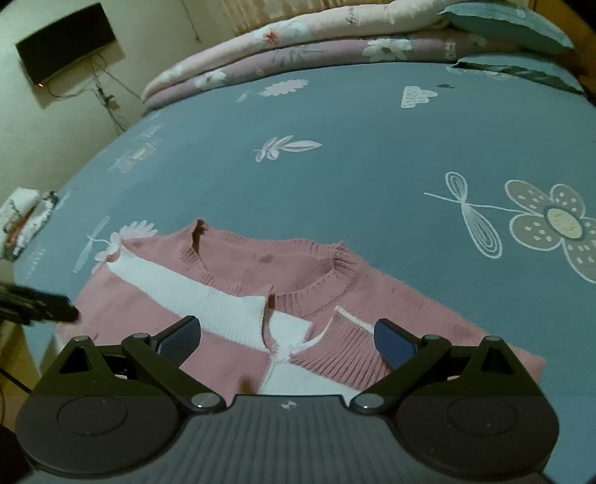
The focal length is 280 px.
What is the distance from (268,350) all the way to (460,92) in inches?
22.96

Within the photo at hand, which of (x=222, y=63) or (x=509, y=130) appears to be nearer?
(x=509, y=130)

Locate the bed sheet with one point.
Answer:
[373,149]

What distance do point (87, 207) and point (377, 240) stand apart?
72.7cm

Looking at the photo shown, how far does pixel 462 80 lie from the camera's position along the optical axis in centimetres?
46.0

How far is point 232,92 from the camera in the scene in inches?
33.41

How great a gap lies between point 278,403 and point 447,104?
536mm

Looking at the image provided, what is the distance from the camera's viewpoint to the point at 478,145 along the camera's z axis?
29.2 centimetres

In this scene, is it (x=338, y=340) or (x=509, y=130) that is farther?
(x=509, y=130)

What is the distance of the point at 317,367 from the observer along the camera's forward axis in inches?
6.75

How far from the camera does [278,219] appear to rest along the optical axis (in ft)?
1.000

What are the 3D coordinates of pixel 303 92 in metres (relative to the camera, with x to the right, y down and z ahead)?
(0.036, -0.411, 0.606)

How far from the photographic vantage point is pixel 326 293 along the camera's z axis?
21.6cm

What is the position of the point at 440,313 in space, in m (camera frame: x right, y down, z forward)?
(0.107, 0.040, 0.173)

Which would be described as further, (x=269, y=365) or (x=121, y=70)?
(x=121, y=70)

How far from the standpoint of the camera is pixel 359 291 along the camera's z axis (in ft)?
0.683

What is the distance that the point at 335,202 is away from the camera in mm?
296

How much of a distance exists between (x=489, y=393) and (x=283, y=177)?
0.345m
